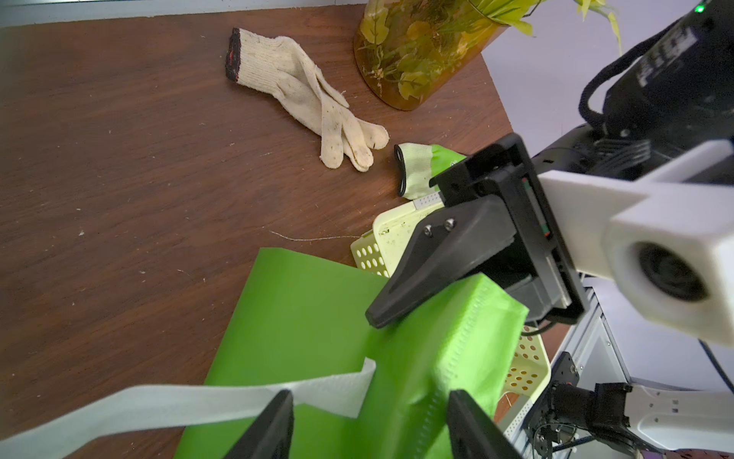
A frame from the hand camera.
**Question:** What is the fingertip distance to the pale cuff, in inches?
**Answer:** 14.1 in

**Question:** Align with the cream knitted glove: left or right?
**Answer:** left

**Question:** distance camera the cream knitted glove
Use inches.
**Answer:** 12.8 in

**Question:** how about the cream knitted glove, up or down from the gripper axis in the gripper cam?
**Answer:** up

